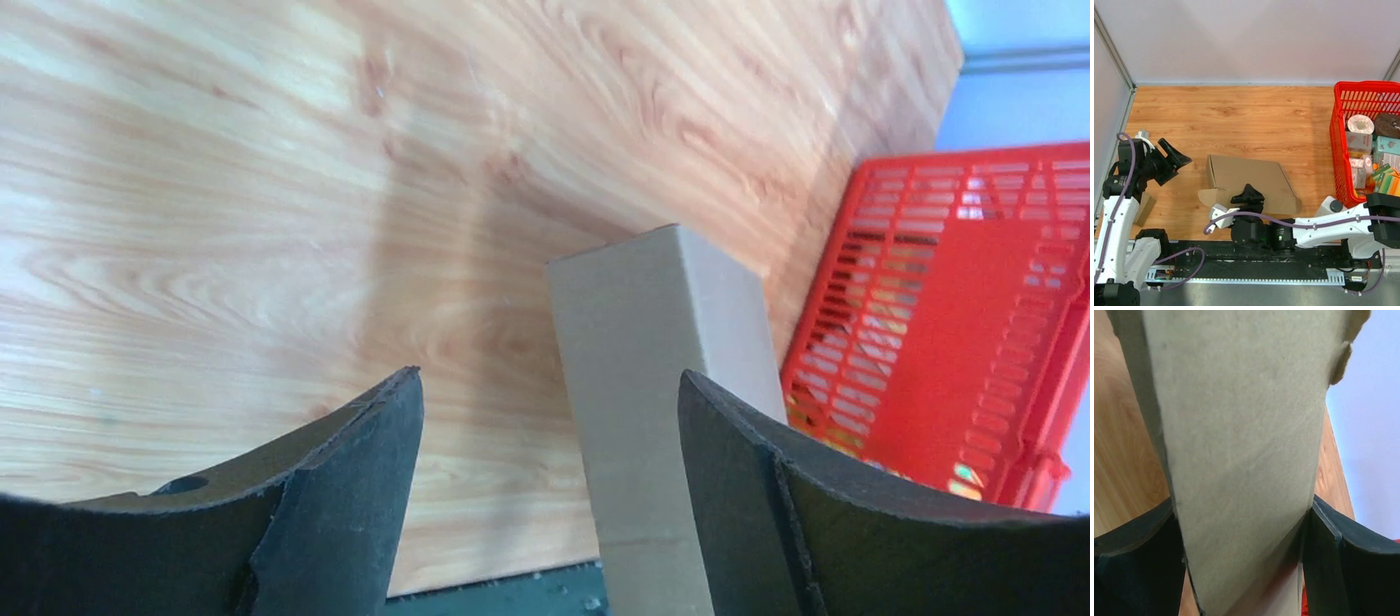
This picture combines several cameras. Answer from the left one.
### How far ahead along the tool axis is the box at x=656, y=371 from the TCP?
4.4 centimeters

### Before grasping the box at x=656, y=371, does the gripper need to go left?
no

